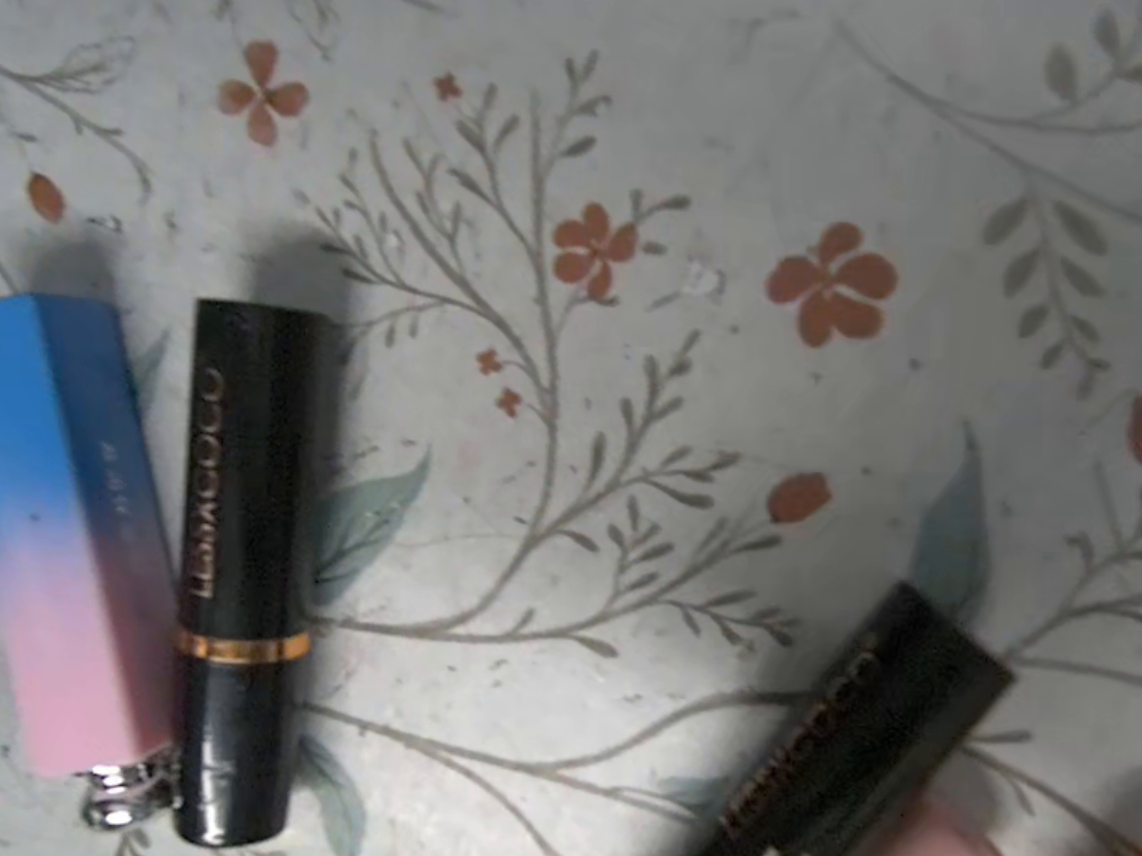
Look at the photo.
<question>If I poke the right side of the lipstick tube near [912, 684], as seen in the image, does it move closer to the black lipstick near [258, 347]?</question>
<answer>yes</answer>
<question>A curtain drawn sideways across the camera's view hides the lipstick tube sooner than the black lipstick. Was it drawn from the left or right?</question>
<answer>right</answer>
